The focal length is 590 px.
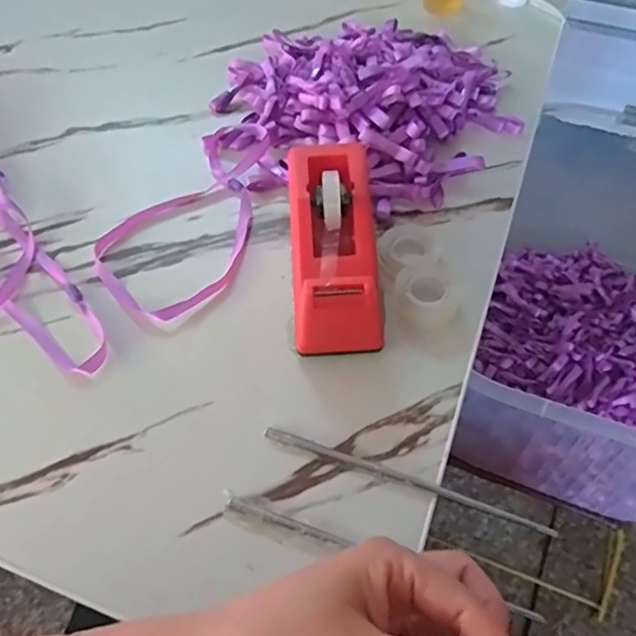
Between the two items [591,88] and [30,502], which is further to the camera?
[591,88]

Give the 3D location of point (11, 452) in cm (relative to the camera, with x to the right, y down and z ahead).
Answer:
(-20.0, 8.8, 38.5)

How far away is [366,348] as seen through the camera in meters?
0.408

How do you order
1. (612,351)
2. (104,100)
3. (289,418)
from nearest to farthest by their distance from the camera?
(289,418) → (104,100) → (612,351)

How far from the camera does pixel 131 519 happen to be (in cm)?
35.5

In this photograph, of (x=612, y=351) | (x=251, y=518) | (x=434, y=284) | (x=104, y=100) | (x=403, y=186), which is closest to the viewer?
(x=251, y=518)

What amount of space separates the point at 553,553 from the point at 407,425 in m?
0.811

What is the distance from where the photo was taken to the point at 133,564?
340 mm

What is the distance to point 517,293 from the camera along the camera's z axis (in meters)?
0.857

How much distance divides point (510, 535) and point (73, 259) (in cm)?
90.6

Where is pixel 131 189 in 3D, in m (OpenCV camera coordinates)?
(-0.164, -0.113, 0.519)

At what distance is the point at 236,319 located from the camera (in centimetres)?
44.2

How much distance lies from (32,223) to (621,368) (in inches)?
27.25

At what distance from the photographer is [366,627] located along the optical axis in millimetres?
203

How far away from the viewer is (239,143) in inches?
21.64

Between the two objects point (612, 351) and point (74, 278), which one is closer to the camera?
point (74, 278)

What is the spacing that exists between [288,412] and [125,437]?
108 millimetres

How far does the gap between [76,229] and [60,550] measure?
26.5 cm

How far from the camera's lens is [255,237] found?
48.8cm

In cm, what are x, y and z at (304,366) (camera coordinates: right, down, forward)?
(-0.9, 3.4, 41.4)

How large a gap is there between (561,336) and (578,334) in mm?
23

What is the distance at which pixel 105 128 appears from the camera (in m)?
0.583

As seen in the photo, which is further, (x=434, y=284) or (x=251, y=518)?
(x=434, y=284)
